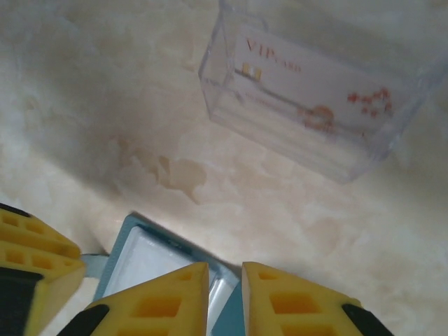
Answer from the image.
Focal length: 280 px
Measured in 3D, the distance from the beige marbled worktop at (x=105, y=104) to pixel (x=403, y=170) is 21.3 cm.
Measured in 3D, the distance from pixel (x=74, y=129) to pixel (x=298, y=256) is 19.7 cm.
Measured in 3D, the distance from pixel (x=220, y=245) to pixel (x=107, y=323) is 14.3 cm.
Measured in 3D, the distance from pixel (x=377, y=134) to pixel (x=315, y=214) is 6.3 cm.
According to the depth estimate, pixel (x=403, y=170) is 16.6 cm from the camera.
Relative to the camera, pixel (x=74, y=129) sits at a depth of 22.1 cm.
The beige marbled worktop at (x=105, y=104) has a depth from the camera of 21.3 cm.
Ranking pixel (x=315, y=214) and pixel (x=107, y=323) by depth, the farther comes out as pixel (x=315, y=214).
